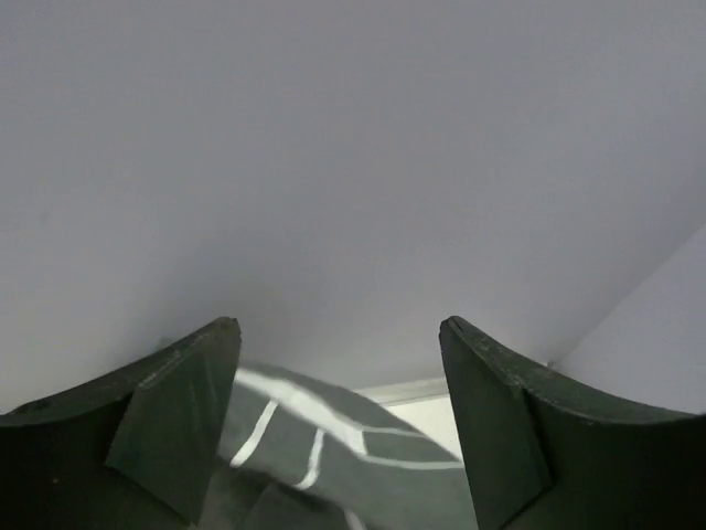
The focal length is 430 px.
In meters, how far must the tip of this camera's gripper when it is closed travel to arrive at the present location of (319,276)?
0.340

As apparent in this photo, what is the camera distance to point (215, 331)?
12.5cm

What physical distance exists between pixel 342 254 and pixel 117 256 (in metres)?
0.218

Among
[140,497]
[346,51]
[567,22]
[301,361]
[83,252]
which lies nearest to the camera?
[140,497]

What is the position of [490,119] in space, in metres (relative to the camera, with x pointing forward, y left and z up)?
(0.395, -0.124, 0.139)

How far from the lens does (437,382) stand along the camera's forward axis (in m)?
0.789

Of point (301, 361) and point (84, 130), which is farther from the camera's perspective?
point (301, 361)

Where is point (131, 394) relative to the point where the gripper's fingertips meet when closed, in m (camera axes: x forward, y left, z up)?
(-0.070, 0.036, -0.007)

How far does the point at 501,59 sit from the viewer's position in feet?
1.159

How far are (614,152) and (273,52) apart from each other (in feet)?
1.281

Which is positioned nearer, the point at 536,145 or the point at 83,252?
the point at 83,252

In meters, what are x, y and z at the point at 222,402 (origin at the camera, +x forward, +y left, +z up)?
(0.130, 0.041, -0.040)

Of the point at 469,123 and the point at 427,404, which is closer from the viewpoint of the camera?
the point at 469,123

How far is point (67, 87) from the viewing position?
0.280 m

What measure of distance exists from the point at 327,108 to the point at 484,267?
322 mm

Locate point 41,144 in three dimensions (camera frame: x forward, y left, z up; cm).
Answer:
(30.0, 22.1, 8.9)

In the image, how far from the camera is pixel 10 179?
0.312 m

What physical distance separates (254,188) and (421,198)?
0.170 metres

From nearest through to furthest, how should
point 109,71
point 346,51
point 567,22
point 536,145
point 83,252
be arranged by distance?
point 109,71 < point 346,51 < point 567,22 < point 83,252 < point 536,145

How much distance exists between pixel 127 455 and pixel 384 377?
665 millimetres

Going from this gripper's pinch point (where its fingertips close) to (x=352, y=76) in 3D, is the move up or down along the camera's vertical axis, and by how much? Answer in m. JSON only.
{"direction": "up", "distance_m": 0.165}

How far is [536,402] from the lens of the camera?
71 millimetres

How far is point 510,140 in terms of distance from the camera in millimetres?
421

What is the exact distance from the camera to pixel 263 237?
0.422 metres

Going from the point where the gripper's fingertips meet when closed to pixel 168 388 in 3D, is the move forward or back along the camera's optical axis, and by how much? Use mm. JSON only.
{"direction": "back", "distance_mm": 56}

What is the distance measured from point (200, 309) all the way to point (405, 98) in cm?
30.4

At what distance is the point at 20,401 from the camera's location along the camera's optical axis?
19.56 inches
